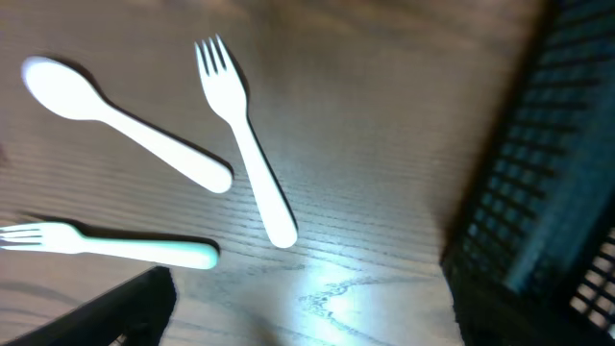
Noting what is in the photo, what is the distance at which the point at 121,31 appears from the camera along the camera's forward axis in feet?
0.689

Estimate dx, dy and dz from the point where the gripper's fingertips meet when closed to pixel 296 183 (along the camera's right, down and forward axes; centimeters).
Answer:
(-0.9, -2.6, 14.4)

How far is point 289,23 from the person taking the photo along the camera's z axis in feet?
0.692

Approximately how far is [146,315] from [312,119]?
171 millimetres

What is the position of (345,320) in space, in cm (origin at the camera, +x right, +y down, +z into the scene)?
(3.1, 12.8, 27.1)

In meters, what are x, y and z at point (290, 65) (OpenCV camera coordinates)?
(-0.013, -0.075, 0.218)

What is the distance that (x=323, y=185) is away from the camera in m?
0.240

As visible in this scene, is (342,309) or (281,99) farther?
(342,309)

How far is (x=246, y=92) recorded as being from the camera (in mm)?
222

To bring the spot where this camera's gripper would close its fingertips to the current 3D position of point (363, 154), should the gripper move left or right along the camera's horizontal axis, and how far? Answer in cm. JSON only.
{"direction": "right", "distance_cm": 4.1}

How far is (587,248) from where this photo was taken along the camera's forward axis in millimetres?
247

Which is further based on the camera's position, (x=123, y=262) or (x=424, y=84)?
(x=123, y=262)

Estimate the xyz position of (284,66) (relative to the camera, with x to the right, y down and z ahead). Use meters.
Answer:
(-0.017, -0.074, 0.218)

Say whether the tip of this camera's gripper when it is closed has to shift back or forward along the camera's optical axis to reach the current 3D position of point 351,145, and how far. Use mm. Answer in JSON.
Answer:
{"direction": "forward", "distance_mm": 137}

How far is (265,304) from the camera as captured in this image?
0.266m

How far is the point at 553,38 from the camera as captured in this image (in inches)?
7.96

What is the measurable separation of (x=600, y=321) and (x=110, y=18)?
0.406m

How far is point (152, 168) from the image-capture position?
234 mm

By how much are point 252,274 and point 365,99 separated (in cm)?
16.6

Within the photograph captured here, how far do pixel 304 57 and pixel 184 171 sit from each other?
121mm

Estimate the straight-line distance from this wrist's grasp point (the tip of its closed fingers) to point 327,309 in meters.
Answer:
0.193

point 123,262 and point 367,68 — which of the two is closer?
point 367,68

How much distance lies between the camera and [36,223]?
9.49 inches

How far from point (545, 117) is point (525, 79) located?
0.044 m
